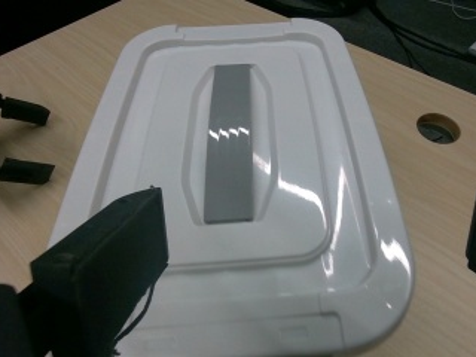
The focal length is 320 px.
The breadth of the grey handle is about 1 in.
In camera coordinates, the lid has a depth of 8 in.
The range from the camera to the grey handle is 8 in.
